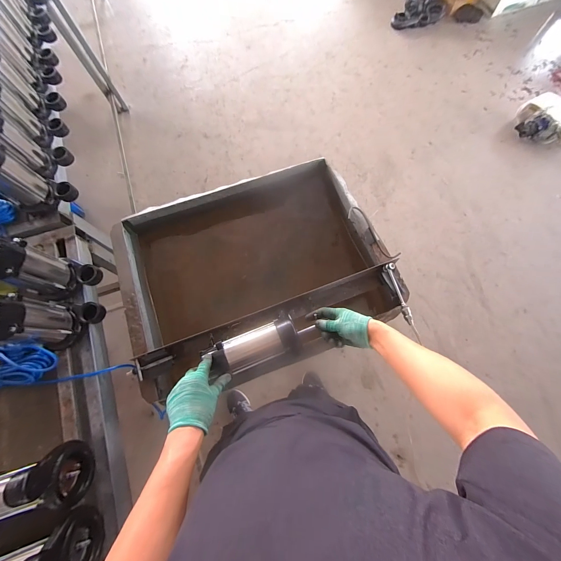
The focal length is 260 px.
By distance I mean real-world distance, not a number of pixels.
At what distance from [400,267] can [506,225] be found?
0.831m

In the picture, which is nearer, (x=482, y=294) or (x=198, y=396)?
(x=198, y=396)

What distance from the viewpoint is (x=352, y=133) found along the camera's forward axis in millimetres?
1922

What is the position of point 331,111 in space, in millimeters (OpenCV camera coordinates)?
(408, -1340, 2032)

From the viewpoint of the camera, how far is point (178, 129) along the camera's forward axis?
1907 millimetres

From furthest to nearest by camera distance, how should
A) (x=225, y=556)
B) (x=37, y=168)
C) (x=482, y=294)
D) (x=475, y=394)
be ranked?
(x=482, y=294) → (x=37, y=168) → (x=475, y=394) → (x=225, y=556)

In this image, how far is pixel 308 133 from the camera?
193.8 cm

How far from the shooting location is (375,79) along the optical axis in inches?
81.38

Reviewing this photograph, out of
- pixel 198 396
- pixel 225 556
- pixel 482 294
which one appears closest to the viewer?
pixel 225 556

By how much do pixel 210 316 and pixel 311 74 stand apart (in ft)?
7.450

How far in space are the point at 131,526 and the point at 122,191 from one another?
2.018 metres

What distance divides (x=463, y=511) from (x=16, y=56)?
1.612m

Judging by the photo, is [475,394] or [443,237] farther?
[443,237]

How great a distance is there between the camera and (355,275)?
72.4 centimetres

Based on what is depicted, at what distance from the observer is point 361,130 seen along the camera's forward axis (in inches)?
76.97

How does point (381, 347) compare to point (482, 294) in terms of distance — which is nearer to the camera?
point (381, 347)

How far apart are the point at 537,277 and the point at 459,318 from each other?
0.590 metres

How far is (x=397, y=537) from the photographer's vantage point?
0.202 meters

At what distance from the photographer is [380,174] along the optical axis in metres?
1.858

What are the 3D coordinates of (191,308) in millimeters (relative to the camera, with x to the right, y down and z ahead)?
(-324, 103, 926)

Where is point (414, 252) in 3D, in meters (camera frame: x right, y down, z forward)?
(0.856, -0.181, 1.631)

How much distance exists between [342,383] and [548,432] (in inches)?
44.61

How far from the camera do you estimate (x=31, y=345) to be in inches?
25.11
